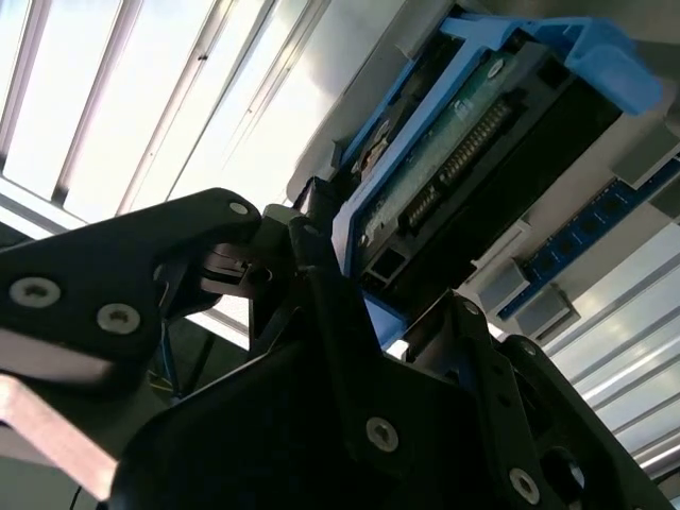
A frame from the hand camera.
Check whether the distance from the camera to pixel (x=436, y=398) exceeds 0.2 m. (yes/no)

no

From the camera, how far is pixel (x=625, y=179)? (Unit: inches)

roughly 9 in

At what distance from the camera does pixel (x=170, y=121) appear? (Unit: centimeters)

roughly 25 cm

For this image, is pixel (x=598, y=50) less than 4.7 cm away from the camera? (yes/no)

no

